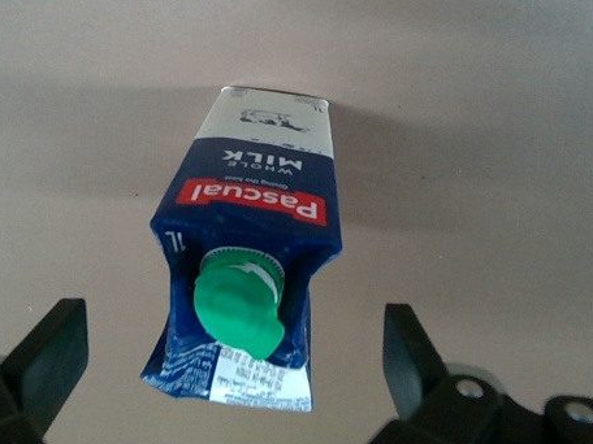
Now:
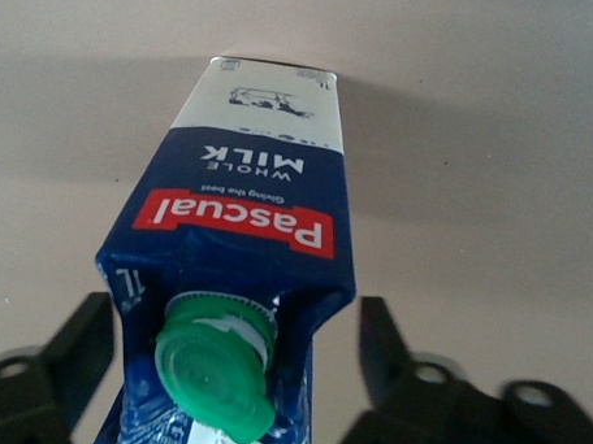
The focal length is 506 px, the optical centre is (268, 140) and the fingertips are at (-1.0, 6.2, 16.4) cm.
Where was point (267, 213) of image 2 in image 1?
[275, 195]
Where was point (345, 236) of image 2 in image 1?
[334, 212]
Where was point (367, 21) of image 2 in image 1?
[354, 56]
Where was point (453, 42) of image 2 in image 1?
[429, 73]
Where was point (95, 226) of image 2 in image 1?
[116, 237]
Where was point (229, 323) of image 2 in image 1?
[250, 267]
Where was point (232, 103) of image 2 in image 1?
[243, 120]
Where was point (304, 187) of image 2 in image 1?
[303, 179]
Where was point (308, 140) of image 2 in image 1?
[305, 148]
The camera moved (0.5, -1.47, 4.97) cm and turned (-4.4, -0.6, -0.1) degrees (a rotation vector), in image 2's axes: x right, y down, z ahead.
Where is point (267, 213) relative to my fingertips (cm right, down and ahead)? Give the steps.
In image 1: (275, 195)
Lens distortion: small
With the camera's turn undone = (275, 195) rotated by (4.4, 0.6, 0.1) degrees = (280, 156)
Shift in y = 156 − 213 = -57 px
Pixels from centre = 156 − 140 = 16 px
Depth = (focal length × move down − pixels from centre × move ahead) / shift = (506 × (-1.47) − 16 × 4.97) / (-57) = (-743.82 − 79.52) / (-57) = -823.34 / (-57) = 14.4 cm
Right of the camera = (x − centre x) × depth / focal length = (267 − 268) × 14.4 / 506 = 0.0 cm
Down from the camera = (y − centre y) × depth / focal length = (213 − 140) × 14.4 / 506 = 2.1 cm
Offset = (right, down, depth) − fingertips = (0.0, 2.1, 14.4) − (-1.0, 6.2, 16.4) = (1.0, -4.1, -2.0) cm
Between the fingers? no
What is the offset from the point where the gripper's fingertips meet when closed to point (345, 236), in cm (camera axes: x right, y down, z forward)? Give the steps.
In image 1: (334, 212)
Lens distortion: small
With the camera's turn undone = (334, 212) rotated by (4.4, 0.6, 0.1) degrees = (339, 173)
Shift in y = 173 − 236 = -63 px
Pixels from centre = 173 − 140 = 33 px
Depth = (focal length × move down − pixels from centre × move ahead) / shift = (506 × (-1.47) − 33 × 4.97) / (-63) = (-743.82 − 164.01) / (-63) = -907.83 / (-63) = 14.4 cm
Right of the camera = (x − centre x) × depth / focal length = (345 − 268) × 14.4 / 506 = 2.2 cm
Down from the camera = (y − centre y) × depth / focal length = (236 − 140) × 14.4 / 506 = 2.7 cm
Offset = (right, down, depth) − fingertips = (2.2, 2.7, 14.4) − (-1.0, 6.2, 16.4) = (3.2, -3.5, -2.0) cm
Between the fingers? no
